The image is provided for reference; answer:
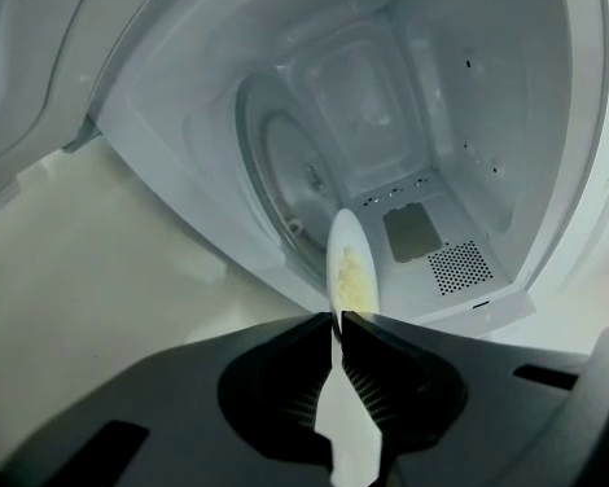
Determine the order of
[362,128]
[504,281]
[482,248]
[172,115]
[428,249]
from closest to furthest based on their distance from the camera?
1. [172,115]
2. [504,281]
3. [482,248]
4. [428,249]
5. [362,128]

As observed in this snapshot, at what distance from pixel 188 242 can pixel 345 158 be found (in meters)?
0.284

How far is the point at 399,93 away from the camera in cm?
22.4

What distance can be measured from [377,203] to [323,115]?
0.597 feet

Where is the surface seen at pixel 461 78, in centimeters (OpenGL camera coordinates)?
(15.6, 16.8, -11.7)

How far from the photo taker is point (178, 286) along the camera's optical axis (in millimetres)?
116

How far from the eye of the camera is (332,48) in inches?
7.46

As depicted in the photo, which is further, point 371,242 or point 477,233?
point 371,242

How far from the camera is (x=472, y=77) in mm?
102

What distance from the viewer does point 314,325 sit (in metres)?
0.097

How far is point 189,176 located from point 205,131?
0.104ft

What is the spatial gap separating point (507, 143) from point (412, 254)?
178 mm

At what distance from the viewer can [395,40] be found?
162mm

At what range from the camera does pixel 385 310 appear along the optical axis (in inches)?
8.79

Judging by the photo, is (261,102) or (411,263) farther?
(411,263)

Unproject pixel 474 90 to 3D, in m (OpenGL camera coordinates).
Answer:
(0.160, 0.146, -0.109)

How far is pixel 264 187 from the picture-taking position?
12.4 cm

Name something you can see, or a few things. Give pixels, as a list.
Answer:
- glass turntable (289, 159)
- plate (350, 263)
